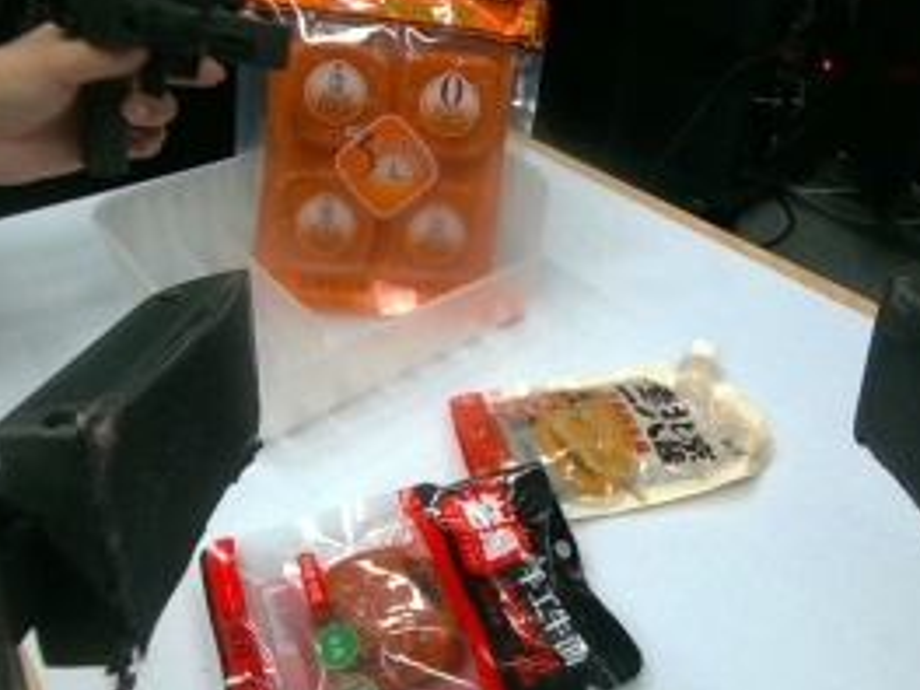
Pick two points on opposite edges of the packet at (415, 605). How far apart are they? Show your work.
Real size ≈ 14.6 cm
Endpoints: (219, 637), (582, 578)
Size in the image = sqrt((582 - 219)^2 + (637 - 578)^2) = 368 px
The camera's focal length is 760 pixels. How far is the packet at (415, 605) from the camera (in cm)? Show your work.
Distance from the camera = focal length * real size / size in the image = 760 * 14.6 / 368 = 30.2 cm
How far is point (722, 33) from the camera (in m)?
1.553
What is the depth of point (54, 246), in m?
0.540
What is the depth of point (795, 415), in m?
0.432
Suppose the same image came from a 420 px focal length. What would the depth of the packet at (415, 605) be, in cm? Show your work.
Distance from the camera = focal length * real size / size in the image = 420 * 14.6 / 368 = 16.7 cm
